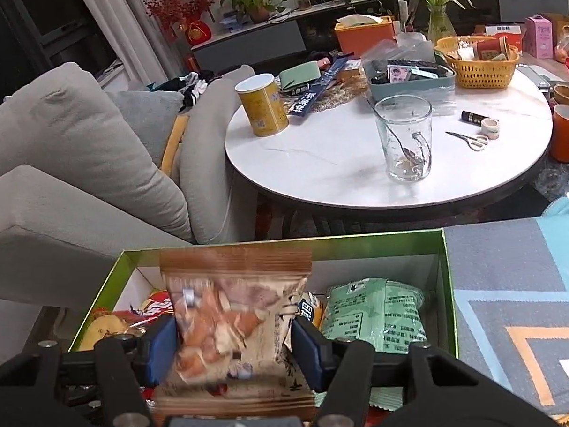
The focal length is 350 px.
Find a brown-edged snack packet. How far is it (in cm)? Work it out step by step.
Pixel: (235, 325)
Edges: (234, 246), (242, 378)
Apparent size = sqrt((242 - 234)^2 + (378 - 246)^2) = 132 px
Actual size: about 5.4 cm
Depth = focal length * actual size / apparent size = 350 * 5.4 / 132 = 14.3 cm
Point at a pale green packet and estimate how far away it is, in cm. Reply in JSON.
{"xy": [375, 314], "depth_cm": 17.4}
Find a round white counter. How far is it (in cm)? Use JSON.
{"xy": [323, 161], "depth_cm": 58.3}
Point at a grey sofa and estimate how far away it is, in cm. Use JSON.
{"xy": [51, 170], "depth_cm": 38.8}
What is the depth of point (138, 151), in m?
0.47
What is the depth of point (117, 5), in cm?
164.9
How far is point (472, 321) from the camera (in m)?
0.21
